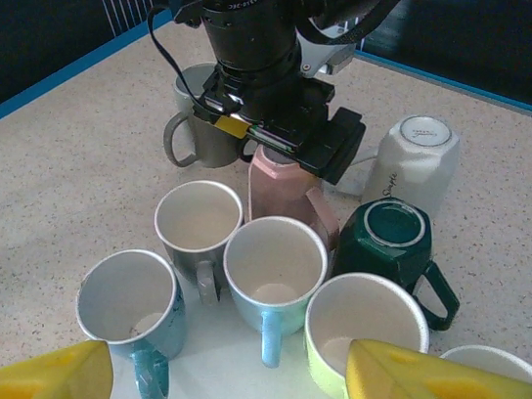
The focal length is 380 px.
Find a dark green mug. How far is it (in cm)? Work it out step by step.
Position in the image: (384, 242)
Edges: (345, 225), (446, 280)
Span in pixels = √((446 − 345)² + (280 − 225)²) = 115 px
Physical span ≈ 9.3 cm
Depth = focal length × physical span ÷ span in pixels = 380 × 9.3 ÷ 115 = 30.7 cm
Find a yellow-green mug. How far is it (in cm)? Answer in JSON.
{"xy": [352, 306], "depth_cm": 31.1}
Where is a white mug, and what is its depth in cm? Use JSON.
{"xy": [489, 359], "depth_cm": 24.8}
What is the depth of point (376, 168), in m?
0.403
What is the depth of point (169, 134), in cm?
46.7
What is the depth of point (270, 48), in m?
0.236
